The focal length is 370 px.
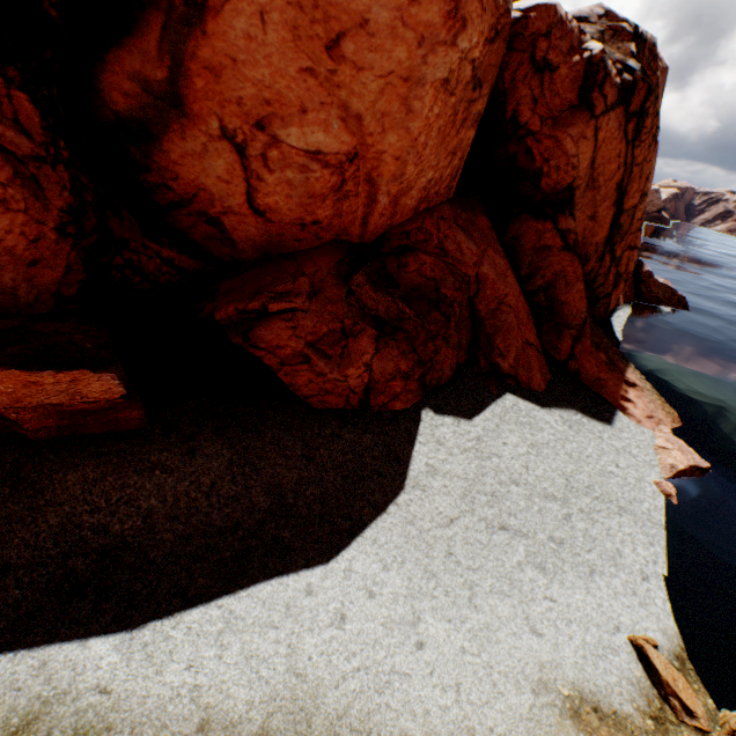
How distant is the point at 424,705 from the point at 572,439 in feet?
31.4

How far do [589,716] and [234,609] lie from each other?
6.67 m

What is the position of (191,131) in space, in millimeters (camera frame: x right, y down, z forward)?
(-5333, -7149, 11217)

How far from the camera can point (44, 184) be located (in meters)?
9.14

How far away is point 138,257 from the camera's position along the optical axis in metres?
11.5

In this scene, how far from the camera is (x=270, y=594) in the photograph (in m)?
6.93

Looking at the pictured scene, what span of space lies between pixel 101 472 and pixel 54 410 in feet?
4.94

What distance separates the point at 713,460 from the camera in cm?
1496

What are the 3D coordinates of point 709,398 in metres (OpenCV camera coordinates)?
(17.92, 1.62, 19.35)

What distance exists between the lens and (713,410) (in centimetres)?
1843

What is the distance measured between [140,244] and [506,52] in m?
15.4

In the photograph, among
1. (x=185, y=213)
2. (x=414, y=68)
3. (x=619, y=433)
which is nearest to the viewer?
(x=414, y=68)

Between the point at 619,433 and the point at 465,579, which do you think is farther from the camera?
the point at 619,433

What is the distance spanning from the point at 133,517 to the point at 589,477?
1257 centimetres

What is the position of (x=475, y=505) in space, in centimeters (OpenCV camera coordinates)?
(272, 349, 939)

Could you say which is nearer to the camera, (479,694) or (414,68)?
(479,694)

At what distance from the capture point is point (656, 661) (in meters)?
7.77

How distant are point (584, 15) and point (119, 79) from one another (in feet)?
69.9

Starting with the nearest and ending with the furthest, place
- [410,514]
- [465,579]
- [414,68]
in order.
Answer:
[465,579] < [410,514] < [414,68]

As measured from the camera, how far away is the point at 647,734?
678 cm

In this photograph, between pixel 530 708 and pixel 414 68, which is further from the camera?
pixel 414 68

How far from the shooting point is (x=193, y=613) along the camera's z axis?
6528 mm

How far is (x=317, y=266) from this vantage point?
1206cm
